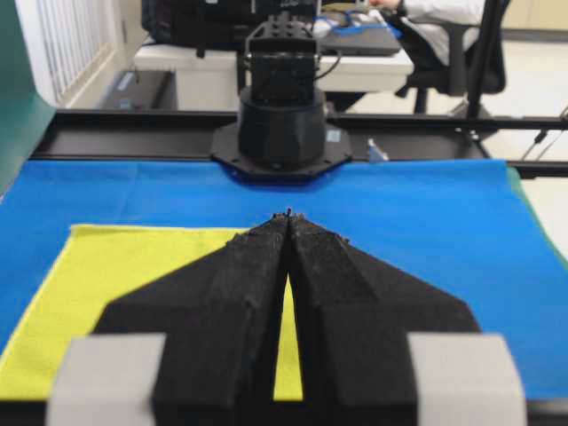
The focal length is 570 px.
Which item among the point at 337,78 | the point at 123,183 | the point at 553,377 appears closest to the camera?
the point at 553,377

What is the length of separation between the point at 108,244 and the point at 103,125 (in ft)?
1.05

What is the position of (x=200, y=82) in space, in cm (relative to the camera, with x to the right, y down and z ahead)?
(-17.9, -30.8, 137.5)

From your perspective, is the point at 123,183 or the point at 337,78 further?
the point at 337,78

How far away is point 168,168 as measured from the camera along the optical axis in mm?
740

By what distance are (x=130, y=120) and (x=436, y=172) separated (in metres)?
0.46

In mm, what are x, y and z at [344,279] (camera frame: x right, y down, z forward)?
(12, 12, 98)

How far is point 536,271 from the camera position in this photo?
572mm

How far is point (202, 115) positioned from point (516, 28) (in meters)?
3.90

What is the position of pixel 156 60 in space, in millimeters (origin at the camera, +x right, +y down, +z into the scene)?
(-280, -356, 1351)

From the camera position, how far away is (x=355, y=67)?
4.497 ft

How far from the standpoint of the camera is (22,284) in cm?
54.9

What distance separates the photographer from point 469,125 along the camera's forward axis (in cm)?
87.4

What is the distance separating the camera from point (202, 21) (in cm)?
132.1

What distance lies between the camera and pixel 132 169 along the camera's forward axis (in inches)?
29.08

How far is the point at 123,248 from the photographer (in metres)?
0.60

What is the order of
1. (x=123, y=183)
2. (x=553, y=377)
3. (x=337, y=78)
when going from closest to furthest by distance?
(x=553, y=377) → (x=123, y=183) → (x=337, y=78)

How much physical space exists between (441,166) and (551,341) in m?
0.30

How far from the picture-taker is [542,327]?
501mm

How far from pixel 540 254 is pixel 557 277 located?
0.04m

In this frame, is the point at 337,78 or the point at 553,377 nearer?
the point at 553,377

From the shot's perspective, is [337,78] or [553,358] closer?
[553,358]

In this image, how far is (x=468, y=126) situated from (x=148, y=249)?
0.54 m
